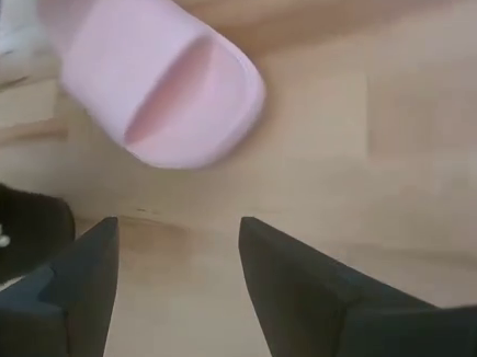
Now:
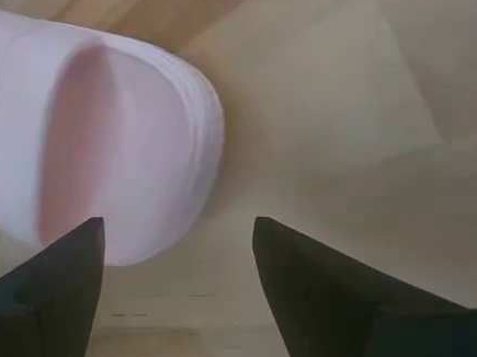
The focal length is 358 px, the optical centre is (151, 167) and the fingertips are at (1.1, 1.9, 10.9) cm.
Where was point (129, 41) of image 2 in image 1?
[228, 42]
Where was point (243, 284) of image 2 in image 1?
[231, 207]
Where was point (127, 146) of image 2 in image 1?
[202, 100]
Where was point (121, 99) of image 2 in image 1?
[210, 72]
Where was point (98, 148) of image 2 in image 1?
[184, 95]
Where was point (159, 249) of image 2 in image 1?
[186, 166]
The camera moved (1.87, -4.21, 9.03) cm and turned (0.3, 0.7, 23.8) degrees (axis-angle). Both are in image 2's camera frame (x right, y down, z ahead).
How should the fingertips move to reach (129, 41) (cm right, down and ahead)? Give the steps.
Match in image 1: (228, 42)
Lens distortion: small
Corrected for the turn = (228, 42) rotated by (-0.3, -0.7, -23.8) degrees = (167, 25)
Shift in x = 167 − 129 = 38 px
Pixels from centre = 167 − 151 = 16 px
Depth = (focal length × move right − pixels from centre × move ahead) / shift = (358 × 1.87 − 16 × 9.03) / 38 = (669.46 − 144.48) / 38 = 524.98 / 38 = 13.8 cm
Right of the camera = (x − centre x) × depth / focal length = (129 − 151) × 13.8 / 358 = -0.8 cm
Down from the camera = (y − centre y) × depth / focal length = (41 − 167) × 13.8 / 358 = -4.9 cm
From the fingertips = (right, down, depth) − fingertips = (-0.8, -4.9, 13.8) − (1.1, 1.9, 10.9) = (-1.9, -6.8, 2.9) cm
Would the fingertips close on that exact spot? no
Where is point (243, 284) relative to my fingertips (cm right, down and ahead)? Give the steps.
Match in image 1: (231, 207)
Lens distortion: small
Corrected for the turn = (231, 207) rotated by (-0.3, -0.7, -23.8) degrees = (236, 174)
Shift in y = 174 − 284 = -110 px
Pixels from centre = 174 − 167 = 7 px
Depth = (focal length × move down − pixels from centre × move ahead) / shift = (358 × (-4.21) − 7 × 9.03) / (-110) = (-1507.18 − 63.21) / (-110) = -1570.39 / (-110) = 14.3 cm
Right of the camera = (x − centre x) × depth / focal length = (243 − 151) × 14.3 / 358 = 3.7 cm
Down from the camera = (y − centre y) × depth / focal length = (284 − 167) × 14.3 / 358 = 4.7 cm
From the fingertips = (right, down, depth) − fingertips = (3.7, 4.7, 14.3) − (1.1, 1.9, 10.9) = (2.6, 2.8, 3.4) cm
Would the fingertips close on that exact spot? no
